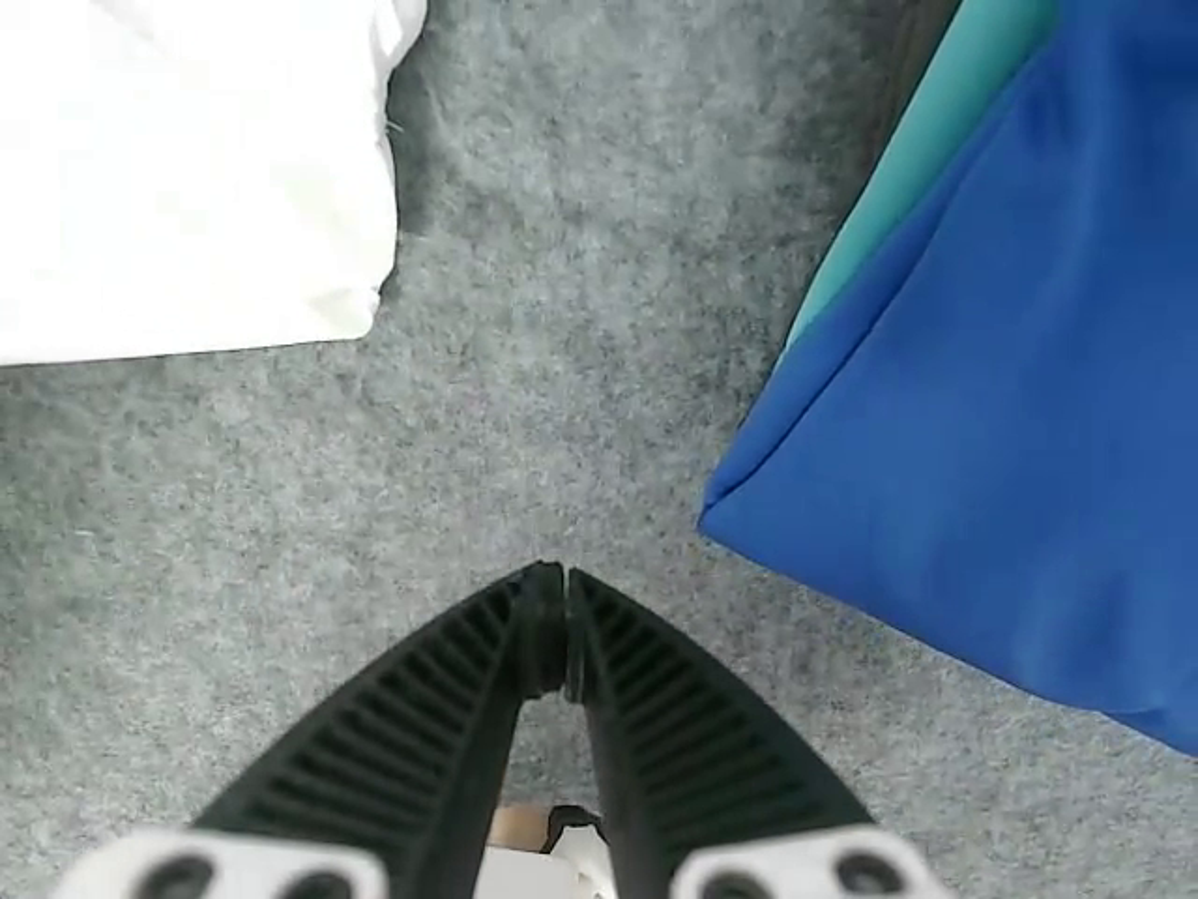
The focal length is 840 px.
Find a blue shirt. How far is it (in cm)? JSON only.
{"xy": [1011, 414], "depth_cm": 16.3}
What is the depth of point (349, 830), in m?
0.080
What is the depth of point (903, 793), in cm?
27.2
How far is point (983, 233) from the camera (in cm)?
14.9
